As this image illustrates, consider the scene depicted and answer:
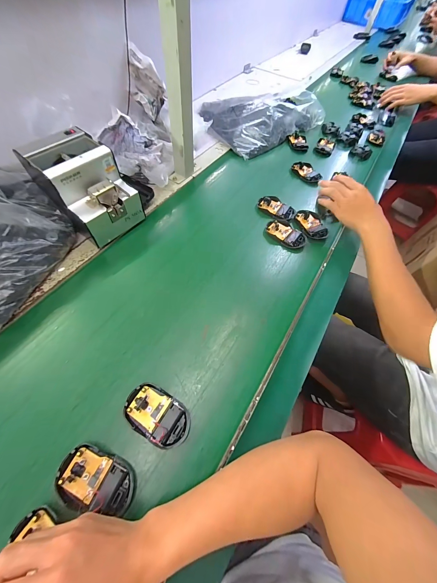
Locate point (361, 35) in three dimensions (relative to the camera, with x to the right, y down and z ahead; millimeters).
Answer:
(1014, -1821, 1486)

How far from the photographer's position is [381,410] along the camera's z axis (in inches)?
22.13

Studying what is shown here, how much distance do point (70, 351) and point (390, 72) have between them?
1819 millimetres

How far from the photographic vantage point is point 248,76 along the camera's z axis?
0.99 meters

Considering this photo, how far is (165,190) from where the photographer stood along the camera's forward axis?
0.58 meters

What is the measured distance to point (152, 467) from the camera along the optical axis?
1.112ft

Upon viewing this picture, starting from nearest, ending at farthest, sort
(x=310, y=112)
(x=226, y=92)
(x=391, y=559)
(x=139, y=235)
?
1. (x=391, y=559)
2. (x=139, y=235)
3. (x=310, y=112)
4. (x=226, y=92)

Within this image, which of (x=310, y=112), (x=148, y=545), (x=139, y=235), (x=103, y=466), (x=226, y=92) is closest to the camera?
(x=148, y=545)

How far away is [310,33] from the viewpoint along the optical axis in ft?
4.49

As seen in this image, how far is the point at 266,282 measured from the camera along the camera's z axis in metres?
0.50

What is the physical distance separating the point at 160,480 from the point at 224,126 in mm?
862

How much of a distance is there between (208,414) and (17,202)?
0.49m

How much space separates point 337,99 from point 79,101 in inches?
39.95

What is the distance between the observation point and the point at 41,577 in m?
0.21

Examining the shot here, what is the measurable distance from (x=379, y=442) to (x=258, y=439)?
0.49m

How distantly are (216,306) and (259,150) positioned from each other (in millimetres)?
532

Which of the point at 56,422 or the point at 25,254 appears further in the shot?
the point at 25,254

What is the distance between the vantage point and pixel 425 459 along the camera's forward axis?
533 millimetres

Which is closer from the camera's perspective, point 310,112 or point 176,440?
point 176,440

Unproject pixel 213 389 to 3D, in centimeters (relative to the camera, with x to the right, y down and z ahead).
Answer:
(-0.8, 15.0, 38.6)

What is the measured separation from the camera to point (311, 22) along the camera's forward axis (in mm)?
1330

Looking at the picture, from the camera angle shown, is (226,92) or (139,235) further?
(226,92)

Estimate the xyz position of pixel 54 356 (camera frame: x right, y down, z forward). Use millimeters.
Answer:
(-264, 101, 391)
